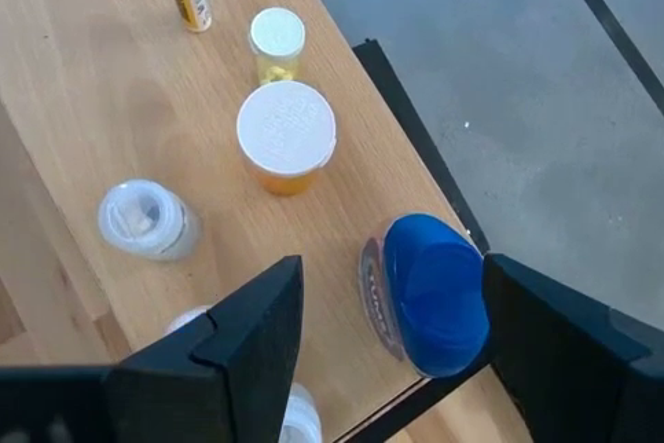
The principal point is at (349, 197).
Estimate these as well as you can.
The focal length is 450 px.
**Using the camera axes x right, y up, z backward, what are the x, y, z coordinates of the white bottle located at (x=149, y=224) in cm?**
(-9.0, -1.2, -19.3)

